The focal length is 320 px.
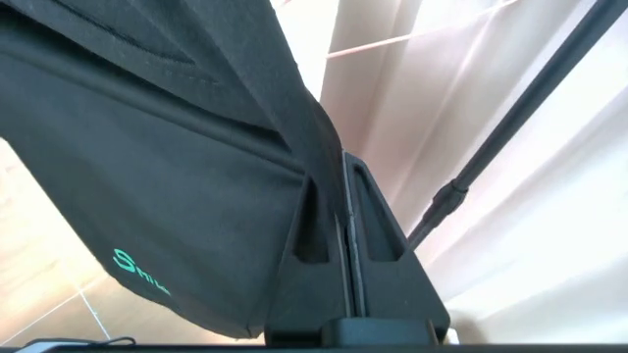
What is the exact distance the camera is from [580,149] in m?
0.499

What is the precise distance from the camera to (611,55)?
41.1cm

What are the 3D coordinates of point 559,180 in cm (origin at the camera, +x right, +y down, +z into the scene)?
(44.4, 0.6, 55.0)

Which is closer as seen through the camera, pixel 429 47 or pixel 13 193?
pixel 429 47

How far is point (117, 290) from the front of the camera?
3.330 ft

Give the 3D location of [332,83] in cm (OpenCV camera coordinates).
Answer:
(5.5, -24.7, 82.6)

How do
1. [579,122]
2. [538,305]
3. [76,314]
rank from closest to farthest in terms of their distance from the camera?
[579,122]
[538,305]
[76,314]

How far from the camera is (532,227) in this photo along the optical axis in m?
0.639

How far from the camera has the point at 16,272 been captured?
0.994 m

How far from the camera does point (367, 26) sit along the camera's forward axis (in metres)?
0.652

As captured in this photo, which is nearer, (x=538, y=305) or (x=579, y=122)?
(x=579, y=122)

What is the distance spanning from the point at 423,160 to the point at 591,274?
0.395 metres

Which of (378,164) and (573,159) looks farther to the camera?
(378,164)

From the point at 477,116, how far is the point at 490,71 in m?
0.094

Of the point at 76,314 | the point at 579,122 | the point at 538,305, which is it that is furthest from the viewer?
the point at 76,314

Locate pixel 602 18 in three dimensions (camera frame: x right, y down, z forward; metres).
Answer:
(0.219, -0.120, 0.230)

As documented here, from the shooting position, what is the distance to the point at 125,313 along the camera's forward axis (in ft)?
3.212

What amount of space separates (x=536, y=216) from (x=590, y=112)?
239 mm

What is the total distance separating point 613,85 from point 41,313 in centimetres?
145.3

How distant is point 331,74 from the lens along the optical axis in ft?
2.654

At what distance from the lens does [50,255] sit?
1040mm

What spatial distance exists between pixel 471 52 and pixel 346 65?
0.975 ft

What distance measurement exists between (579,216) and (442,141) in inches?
11.18
